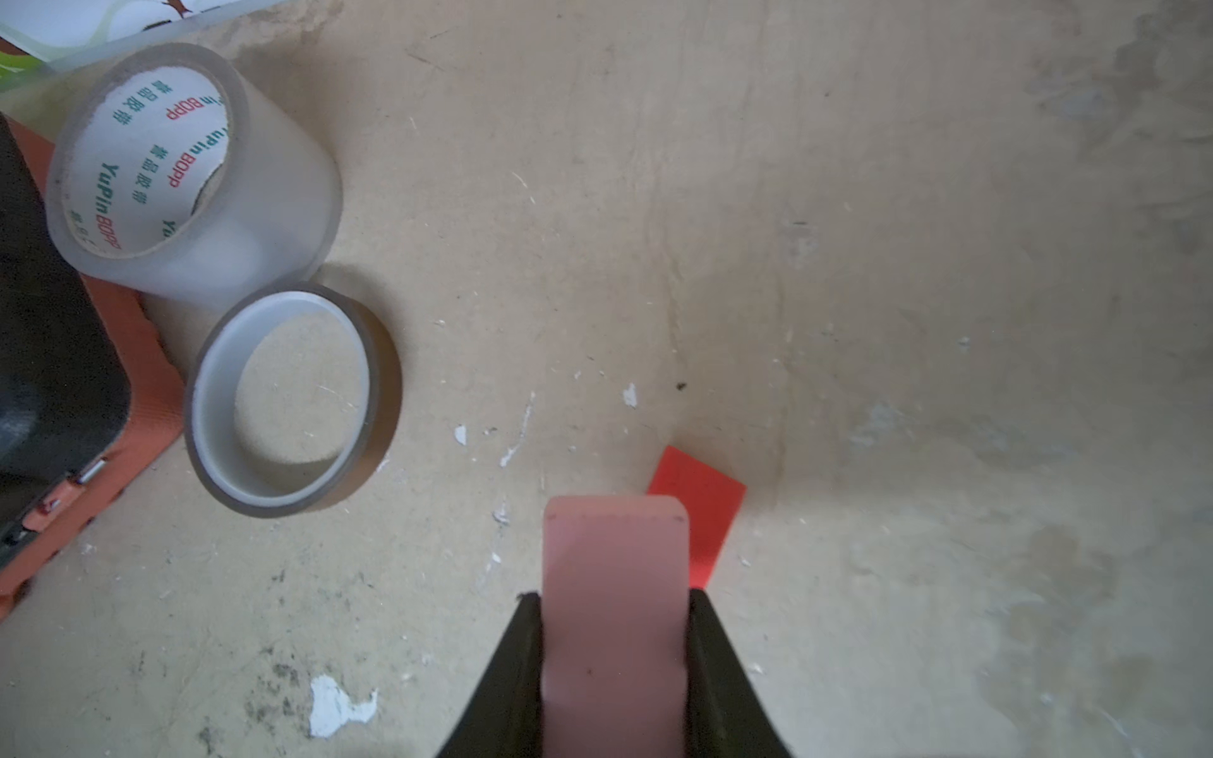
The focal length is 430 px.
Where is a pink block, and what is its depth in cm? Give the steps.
Location: (616, 543)
Opposite edges: (543, 626), (686, 626)
Size in pixels = 686 - 543 = 143 px
True size ≈ 2.8 cm
Depth = focal length × true size / size in pixels = 430 × 2.8 / 143 = 8.4 cm
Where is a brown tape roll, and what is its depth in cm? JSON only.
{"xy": [271, 306], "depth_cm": 18.7}
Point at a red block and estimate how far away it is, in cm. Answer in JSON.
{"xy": [705, 491], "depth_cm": 14.3}
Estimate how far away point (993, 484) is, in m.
0.14
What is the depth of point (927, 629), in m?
0.14
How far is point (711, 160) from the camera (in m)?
0.18
